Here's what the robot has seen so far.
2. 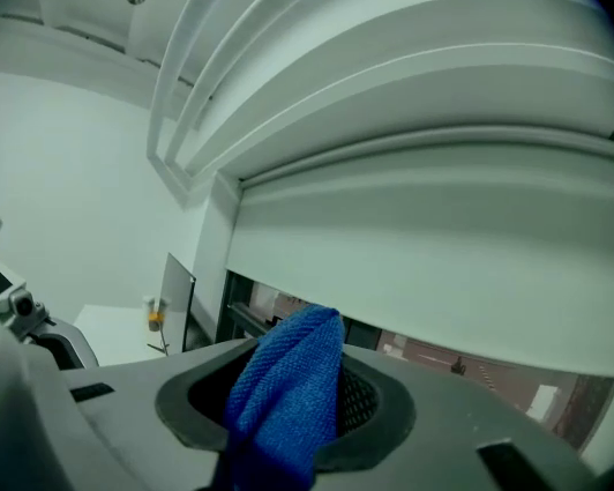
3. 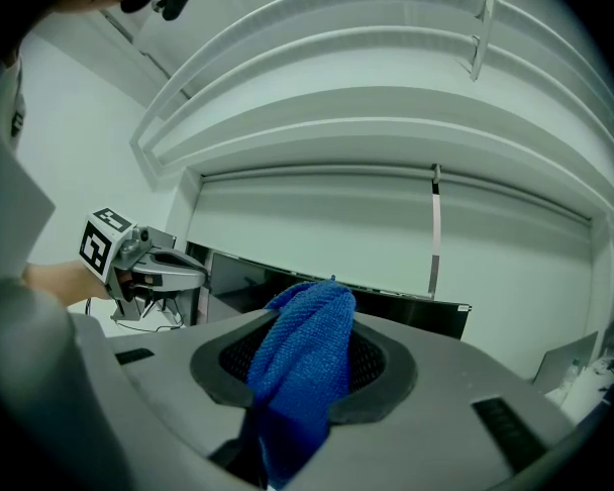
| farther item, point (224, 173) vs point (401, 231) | point (224, 173) |
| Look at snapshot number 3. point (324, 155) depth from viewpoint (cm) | 72.5 |
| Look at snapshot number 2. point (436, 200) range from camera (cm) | 43.4 |
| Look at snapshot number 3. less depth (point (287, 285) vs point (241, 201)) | point (287, 285) |
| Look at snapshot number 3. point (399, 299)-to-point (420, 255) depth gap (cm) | 35.3 |
